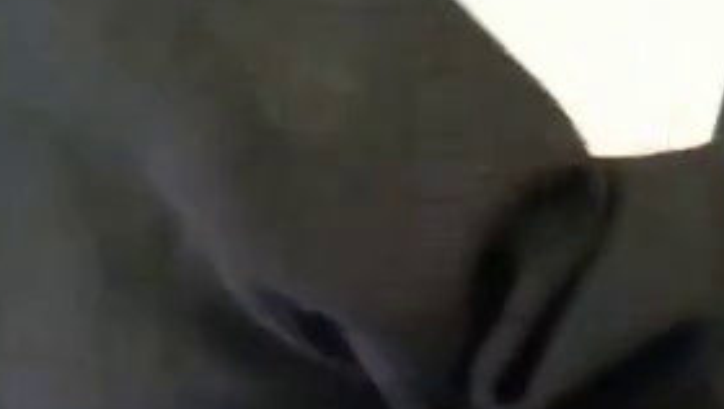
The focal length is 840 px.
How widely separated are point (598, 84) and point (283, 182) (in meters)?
0.101

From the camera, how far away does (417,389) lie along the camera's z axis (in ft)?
0.303

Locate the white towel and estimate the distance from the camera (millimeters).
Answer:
(521,340), 95 millimeters

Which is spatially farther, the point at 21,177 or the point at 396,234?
the point at 21,177

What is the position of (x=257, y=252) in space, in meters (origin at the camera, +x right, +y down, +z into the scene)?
(-0.012, 0.006, 0.097)

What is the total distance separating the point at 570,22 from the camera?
0.576ft

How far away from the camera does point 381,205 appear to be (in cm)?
9.8

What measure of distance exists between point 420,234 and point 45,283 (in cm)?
5.9

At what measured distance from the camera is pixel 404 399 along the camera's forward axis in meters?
0.093

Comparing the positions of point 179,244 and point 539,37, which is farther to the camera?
point 539,37

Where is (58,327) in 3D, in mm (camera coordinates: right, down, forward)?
(-45, 18, 121)

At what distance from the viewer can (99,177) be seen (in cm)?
11.5

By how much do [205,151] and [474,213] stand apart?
3.4cm

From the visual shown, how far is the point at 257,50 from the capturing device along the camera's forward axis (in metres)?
0.110

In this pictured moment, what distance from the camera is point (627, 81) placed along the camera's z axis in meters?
0.178

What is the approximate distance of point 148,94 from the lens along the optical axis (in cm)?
10.9

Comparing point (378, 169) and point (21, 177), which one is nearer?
point (378, 169)
